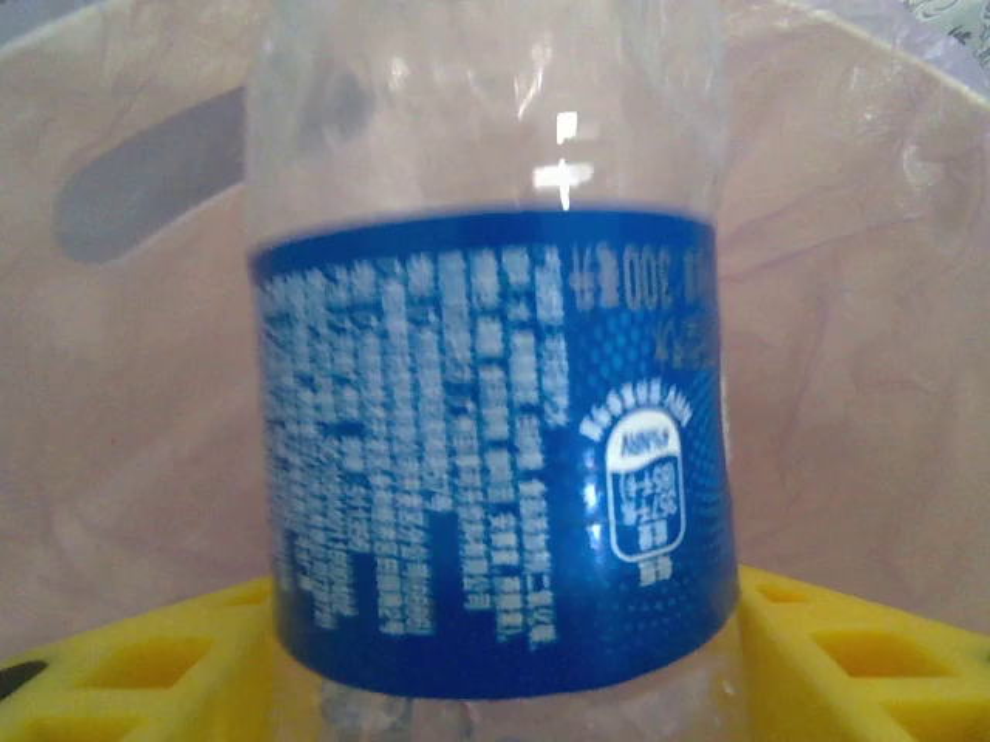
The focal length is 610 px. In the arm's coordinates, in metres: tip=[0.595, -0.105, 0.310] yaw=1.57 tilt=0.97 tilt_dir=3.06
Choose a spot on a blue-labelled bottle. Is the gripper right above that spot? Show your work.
Blue-labelled bottle: pixel (495, 435)
Spot straight below the gripper: (511, 600)
Offset right in the image: about -0.006 m
Offset up in the image: about 0.008 m
Image right, in the arm's axes = (cos(yaw), sin(yaw)) = (cos(1.57), sin(1.57)) = (0.001, 1.000)
Image up, in the arm's axes = (-sin(yaw), cos(yaw)) = (-1.000, 0.001)
Move = offset right * image right + offset up * image up = -0.006 * (0.001, 1.000) + 0.008 * (-1.000, 0.001) = (-0.008, -0.006) m
New position = tip + move = (0.595, -0.105) + (-0.008, -0.006) = (0.587, -0.111) m
Distance to move = sqrt((-0.008)^2 + (-0.006)^2) = 0.010 m
Lined up (within 0.02 m)? 0.010 < 0.02, so yes
